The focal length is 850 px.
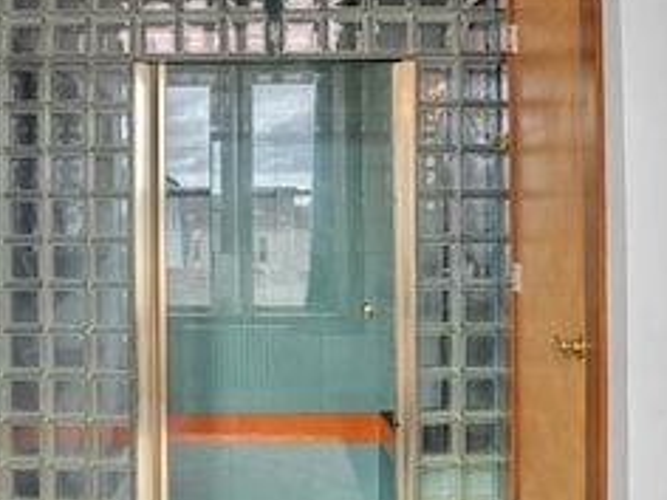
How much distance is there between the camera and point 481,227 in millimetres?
2709

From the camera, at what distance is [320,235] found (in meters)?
2.88

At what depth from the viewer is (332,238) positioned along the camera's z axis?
9.42 ft

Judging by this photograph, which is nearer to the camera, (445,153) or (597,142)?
(597,142)

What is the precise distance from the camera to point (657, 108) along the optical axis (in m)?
1.81

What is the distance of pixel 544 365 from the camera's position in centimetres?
238

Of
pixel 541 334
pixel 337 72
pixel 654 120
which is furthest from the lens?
pixel 337 72

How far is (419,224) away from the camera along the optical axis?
271 cm

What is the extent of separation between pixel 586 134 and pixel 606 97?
118mm

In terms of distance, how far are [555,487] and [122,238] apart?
1.48 metres

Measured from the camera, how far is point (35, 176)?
104 inches

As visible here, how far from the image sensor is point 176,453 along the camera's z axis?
2.79 meters

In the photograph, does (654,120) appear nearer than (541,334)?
Yes

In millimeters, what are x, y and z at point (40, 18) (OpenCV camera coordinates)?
(-919, -724, 2643)

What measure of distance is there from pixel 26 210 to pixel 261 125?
0.81 meters

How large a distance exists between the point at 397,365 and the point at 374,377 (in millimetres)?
104

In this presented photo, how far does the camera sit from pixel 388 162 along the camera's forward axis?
9.21ft

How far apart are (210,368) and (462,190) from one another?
3.34ft

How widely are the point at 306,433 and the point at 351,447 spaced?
0.16 m

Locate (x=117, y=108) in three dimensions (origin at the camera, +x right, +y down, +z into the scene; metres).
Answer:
(-0.69, -0.44, 2.67)

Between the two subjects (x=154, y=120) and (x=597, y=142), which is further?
(x=154, y=120)

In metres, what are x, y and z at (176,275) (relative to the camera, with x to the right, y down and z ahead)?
(-0.52, 0.09, 2.79)

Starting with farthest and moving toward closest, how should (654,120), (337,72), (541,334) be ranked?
(337,72), (541,334), (654,120)
